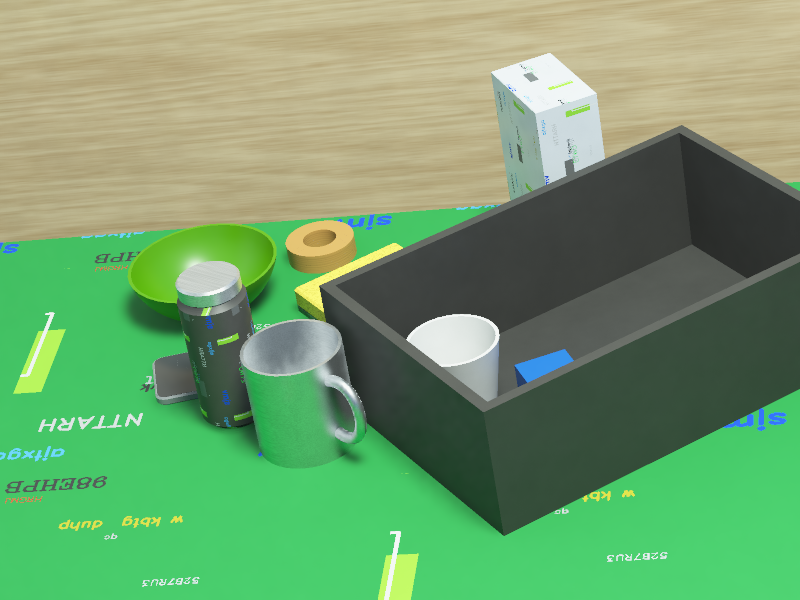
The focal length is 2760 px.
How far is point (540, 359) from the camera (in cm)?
231.4
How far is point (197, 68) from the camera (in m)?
2.99
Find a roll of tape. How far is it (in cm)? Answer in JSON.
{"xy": [321, 247], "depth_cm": 258.9}
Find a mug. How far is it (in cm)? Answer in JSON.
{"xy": [301, 394], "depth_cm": 227.9}
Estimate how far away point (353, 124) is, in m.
3.01
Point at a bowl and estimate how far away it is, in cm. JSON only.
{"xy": [199, 247], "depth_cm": 260.6}
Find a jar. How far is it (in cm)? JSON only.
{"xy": [217, 339], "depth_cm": 233.0}
